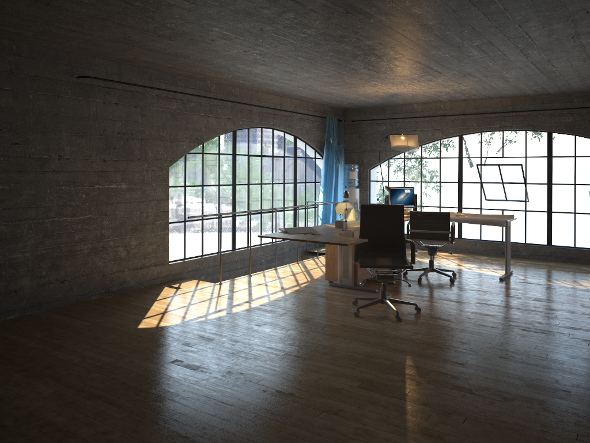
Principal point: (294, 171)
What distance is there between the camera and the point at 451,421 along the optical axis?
2746 mm

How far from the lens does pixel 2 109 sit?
4.53 m

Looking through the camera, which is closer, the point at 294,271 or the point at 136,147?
the point at 136,147

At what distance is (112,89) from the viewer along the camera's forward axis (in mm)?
5482

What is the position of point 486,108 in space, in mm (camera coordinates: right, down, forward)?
(3099, -1035, 8252)

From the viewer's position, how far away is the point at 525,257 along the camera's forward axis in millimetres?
7915

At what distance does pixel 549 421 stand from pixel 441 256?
540 cm

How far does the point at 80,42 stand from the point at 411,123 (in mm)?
5888

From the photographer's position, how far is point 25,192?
4.71 m

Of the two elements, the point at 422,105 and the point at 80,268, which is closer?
the point at 80,268

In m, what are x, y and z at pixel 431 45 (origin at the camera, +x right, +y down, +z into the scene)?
(1.26, -1.17, 4.71)

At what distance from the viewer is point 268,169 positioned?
131 feet

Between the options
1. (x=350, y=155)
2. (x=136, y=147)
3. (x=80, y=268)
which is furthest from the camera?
(x=350, y=155)

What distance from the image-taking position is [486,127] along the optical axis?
8252 mm

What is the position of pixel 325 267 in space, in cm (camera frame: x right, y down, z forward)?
(37, 113, 603)

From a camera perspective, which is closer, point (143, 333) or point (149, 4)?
point (149, 4)

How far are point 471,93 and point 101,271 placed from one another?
18.5ft

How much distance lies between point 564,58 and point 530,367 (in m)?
3.27

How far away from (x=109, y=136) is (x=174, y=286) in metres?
1.87

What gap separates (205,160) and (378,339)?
30230 millimetres

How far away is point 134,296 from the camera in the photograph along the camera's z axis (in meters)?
5.41

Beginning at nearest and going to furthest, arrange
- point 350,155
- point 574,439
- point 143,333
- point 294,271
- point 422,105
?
point 574,439 < point 143,333 < point 294,271 < point 422,105 < point 350,155

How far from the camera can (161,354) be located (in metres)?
3.72
